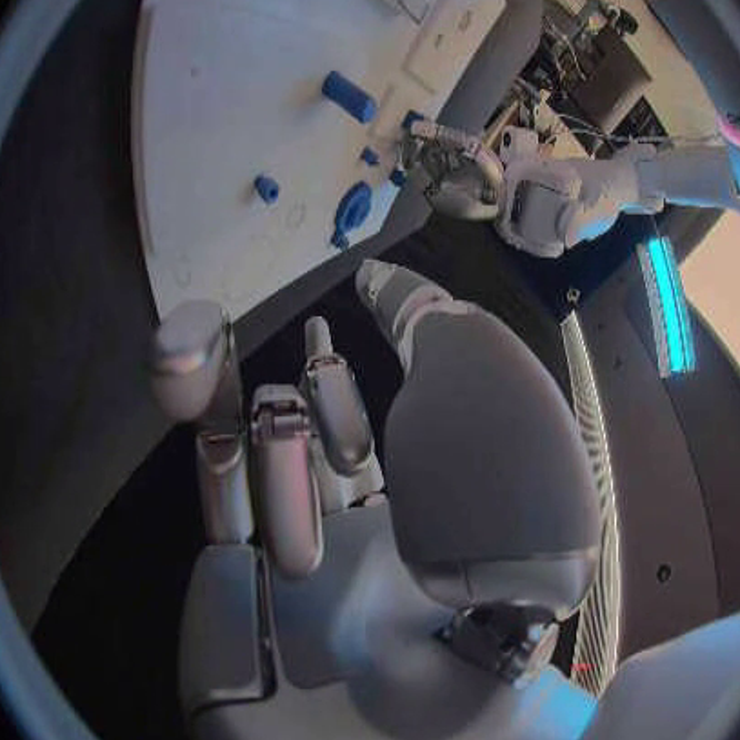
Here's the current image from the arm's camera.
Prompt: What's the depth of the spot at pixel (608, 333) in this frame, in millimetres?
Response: approx. 1663 mm

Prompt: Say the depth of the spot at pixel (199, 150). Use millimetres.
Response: approx. 87 mm

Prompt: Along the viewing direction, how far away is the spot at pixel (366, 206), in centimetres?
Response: approx. 29.0 cm

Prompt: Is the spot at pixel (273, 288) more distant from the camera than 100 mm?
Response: yes

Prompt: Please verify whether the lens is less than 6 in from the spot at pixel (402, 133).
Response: no

